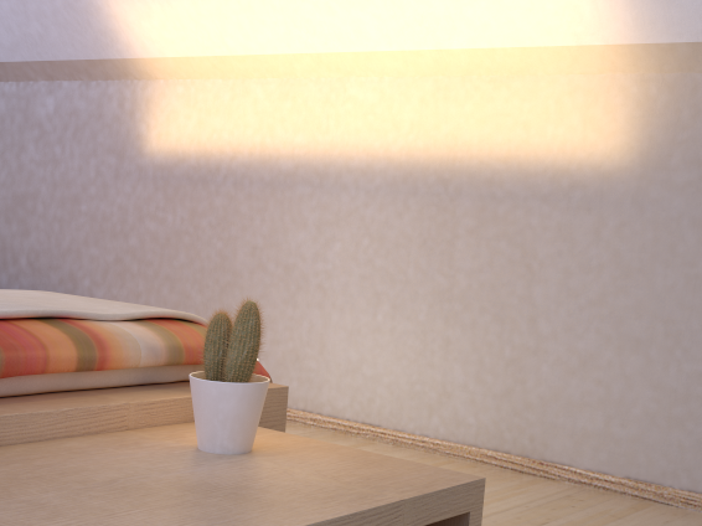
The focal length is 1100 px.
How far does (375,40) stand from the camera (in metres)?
3.69

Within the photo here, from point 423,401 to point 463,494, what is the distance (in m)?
1.81

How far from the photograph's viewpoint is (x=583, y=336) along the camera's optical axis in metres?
3.30

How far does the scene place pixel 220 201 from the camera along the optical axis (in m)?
4.24

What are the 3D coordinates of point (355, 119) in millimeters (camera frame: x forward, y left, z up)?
(3855, -17, 494)

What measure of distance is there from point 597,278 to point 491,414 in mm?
568

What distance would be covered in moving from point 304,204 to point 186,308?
0.71m

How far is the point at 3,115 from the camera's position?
5069 mm

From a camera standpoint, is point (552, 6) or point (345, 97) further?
point (345, 97)

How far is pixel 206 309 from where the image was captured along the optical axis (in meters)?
4.28

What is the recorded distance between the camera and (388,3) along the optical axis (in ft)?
11.6

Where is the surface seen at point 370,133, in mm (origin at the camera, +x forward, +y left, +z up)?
(3816, -68, 443)

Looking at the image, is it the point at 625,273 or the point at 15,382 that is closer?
the point at 15,382

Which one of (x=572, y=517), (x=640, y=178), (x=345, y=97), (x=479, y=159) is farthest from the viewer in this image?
(x=345, y=97)

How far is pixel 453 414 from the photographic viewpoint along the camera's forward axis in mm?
3579

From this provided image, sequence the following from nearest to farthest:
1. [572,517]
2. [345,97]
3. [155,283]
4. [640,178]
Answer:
1. [572,517]
2. [640,178]
3. [345,97]
4. [155,283]

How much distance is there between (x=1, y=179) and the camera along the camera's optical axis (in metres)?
5.07

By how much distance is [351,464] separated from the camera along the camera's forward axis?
1927mm

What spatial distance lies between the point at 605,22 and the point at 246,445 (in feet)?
5.98

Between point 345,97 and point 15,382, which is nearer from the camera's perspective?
point 15,382

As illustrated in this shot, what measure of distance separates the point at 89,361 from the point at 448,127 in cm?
182

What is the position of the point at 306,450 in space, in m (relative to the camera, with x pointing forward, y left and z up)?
(2.02, 0.08, -0.35)

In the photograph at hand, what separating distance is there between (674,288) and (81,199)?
2.64 meters
